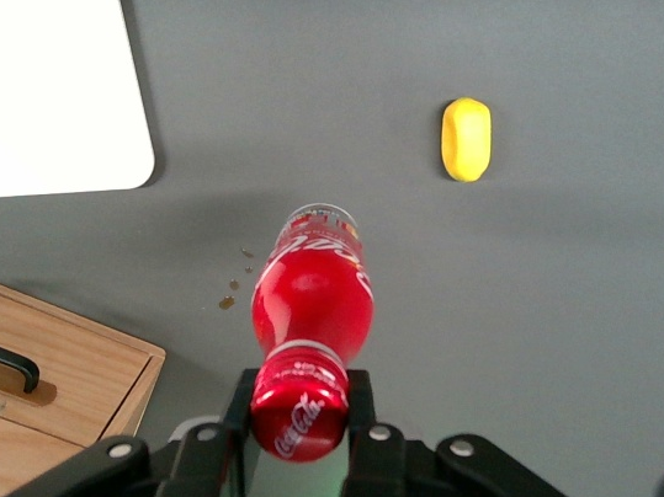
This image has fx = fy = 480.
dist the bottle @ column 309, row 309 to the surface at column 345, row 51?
0.356 m.
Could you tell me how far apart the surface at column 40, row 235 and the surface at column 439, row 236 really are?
0.459 m.
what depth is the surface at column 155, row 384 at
0.631 m.
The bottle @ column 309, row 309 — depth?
0.167 m.
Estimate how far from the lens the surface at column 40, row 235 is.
0.544 m.
